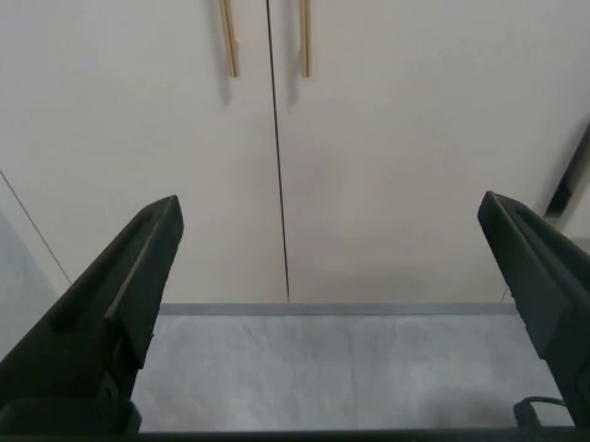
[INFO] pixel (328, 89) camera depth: 17.7in
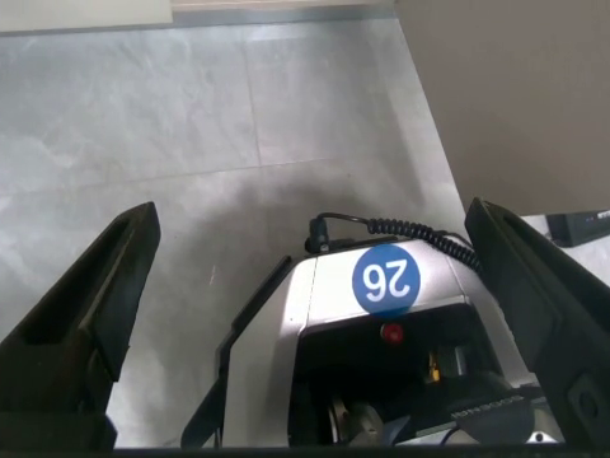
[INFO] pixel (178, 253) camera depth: 27.9in
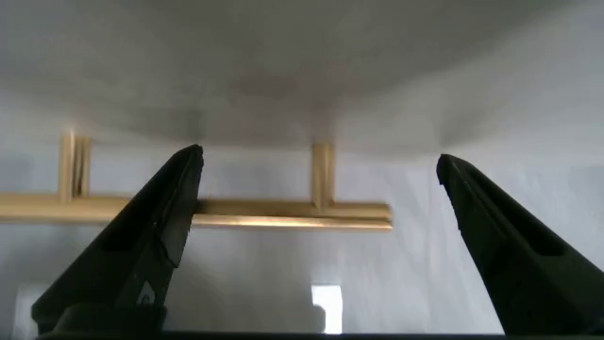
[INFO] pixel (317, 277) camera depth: 21.0in
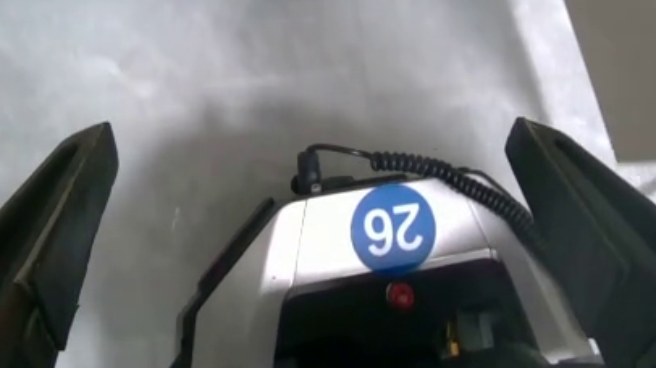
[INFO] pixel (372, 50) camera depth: 30.8in
